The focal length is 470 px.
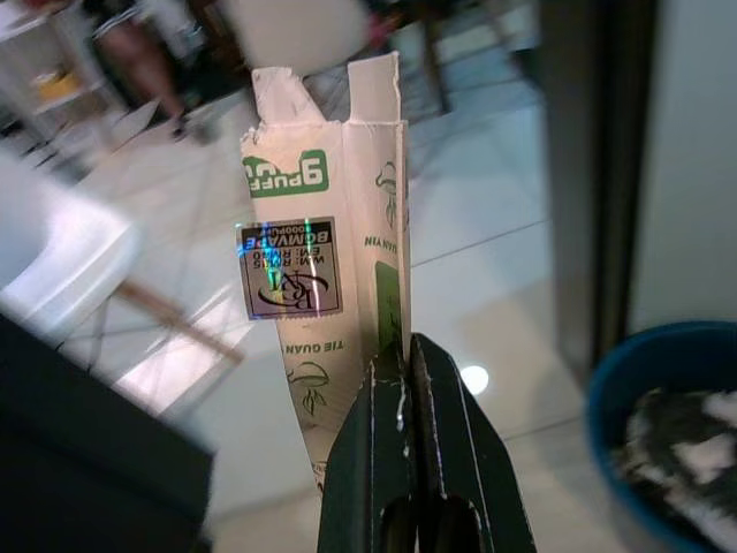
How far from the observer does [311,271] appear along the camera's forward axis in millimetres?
111

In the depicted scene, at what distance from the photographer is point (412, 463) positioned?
7.1cm

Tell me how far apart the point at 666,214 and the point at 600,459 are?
0.893 feet

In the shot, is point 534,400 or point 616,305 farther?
point 534,400

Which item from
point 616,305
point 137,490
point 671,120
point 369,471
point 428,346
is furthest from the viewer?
point 137,490

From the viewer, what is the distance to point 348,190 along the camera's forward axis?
10.7 centimetres

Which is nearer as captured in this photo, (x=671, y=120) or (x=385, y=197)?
(x=385, y=197)

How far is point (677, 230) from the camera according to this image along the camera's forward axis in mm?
516

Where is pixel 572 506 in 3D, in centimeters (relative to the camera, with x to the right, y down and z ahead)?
(32.5, 37.3, 76.1)

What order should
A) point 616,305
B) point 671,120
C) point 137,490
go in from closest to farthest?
point 671,120, point 616,305, point 137,490

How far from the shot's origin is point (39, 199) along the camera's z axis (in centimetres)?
93.3

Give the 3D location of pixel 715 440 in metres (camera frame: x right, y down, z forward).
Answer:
(0.404, 0.194, 0.554)

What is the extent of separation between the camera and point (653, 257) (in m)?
0.541

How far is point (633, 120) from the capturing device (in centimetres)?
40.9

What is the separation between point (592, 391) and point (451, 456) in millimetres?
575

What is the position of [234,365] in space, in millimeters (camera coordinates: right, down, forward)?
(-338, 221, 1158)

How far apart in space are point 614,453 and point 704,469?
0.337ft

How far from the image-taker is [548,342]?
0.931 metres

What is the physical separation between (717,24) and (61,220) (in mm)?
1051

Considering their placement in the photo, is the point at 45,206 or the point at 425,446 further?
the point at 45,206

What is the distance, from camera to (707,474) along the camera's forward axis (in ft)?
1.771

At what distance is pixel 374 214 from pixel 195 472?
0.957 metres
